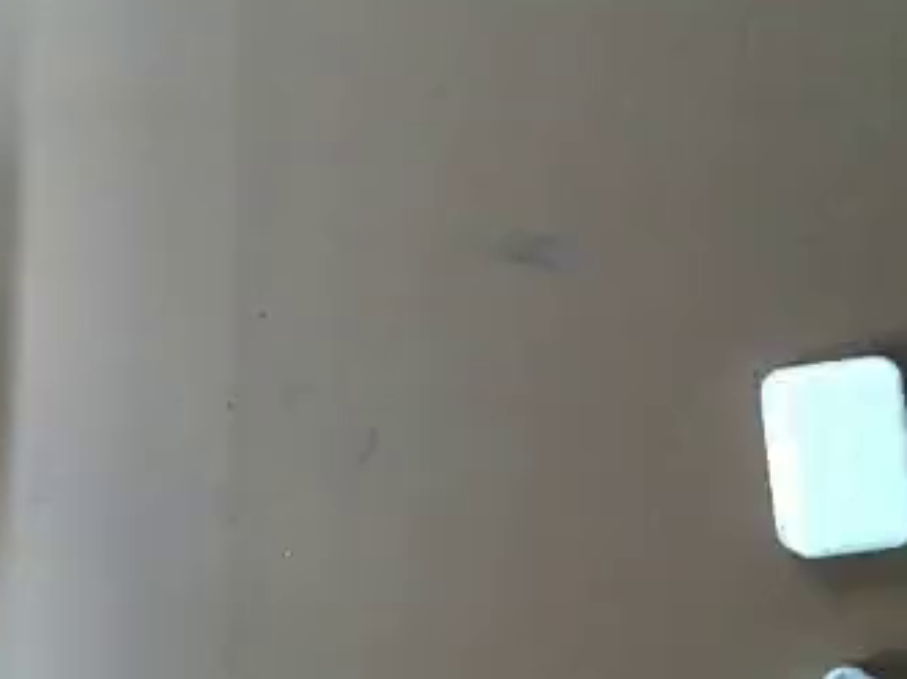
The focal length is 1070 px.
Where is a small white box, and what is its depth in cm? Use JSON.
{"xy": [837, 439], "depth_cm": 59.2}
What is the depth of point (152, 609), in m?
0.631
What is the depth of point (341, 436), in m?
0.627
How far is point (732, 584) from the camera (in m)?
0.629
